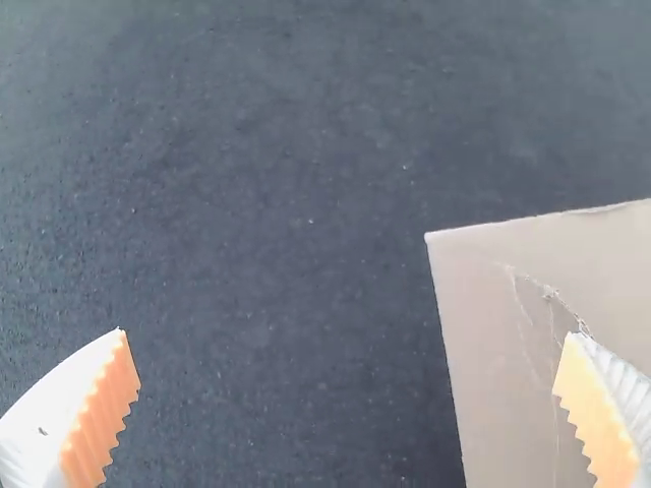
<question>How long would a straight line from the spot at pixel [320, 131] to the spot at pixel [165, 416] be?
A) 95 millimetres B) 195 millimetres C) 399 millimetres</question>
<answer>B) 195 millimetres</answer>
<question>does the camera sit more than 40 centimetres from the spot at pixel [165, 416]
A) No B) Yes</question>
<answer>A) No</answer>
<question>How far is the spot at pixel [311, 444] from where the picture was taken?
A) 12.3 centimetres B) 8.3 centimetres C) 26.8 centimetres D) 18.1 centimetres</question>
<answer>C) 26.8 centimetres</answer>
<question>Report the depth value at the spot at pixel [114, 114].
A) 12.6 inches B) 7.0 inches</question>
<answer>A) 12.6 inches</answer>
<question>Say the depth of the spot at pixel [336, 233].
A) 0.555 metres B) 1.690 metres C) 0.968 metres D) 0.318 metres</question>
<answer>D) 0.318 metres</answer>
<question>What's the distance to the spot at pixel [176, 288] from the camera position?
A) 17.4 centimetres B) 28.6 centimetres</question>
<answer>B) 28.6 centimetres</answer>
